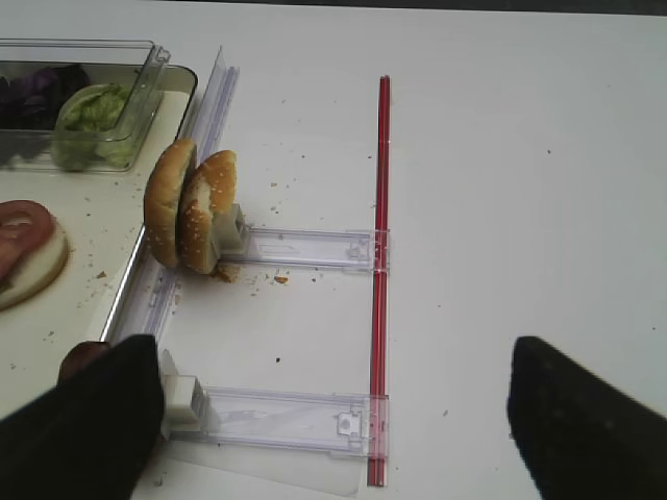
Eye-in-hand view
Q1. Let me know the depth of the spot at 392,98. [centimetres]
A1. 52.6cm

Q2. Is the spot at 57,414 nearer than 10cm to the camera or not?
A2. Yes

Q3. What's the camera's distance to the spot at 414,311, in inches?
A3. 14.8in

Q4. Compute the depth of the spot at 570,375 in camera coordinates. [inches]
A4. 3.7in

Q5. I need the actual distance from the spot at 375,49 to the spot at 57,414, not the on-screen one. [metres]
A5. 0.557m

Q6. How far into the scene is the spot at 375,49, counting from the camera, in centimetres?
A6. 57.6cm

